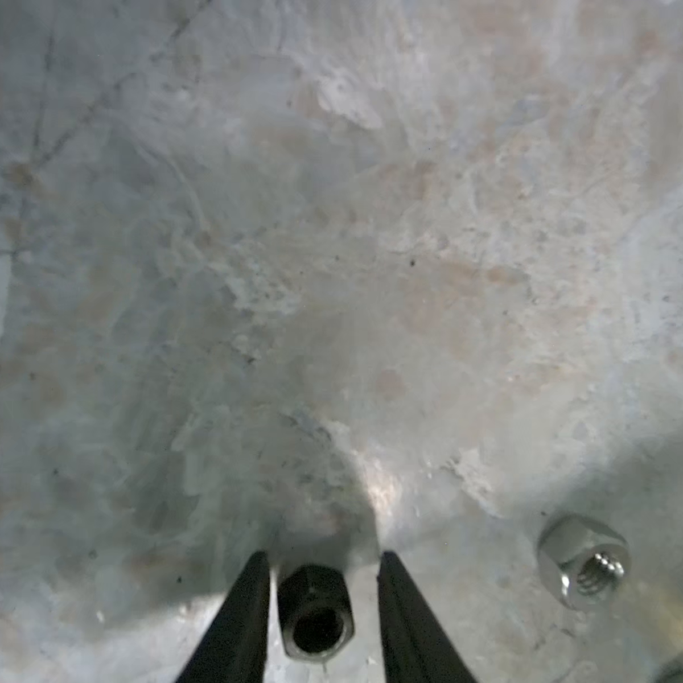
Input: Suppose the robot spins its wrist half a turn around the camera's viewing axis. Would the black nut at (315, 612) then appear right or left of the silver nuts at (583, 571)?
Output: right
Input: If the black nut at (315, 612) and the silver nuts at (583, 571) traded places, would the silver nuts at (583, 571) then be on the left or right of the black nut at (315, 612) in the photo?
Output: left
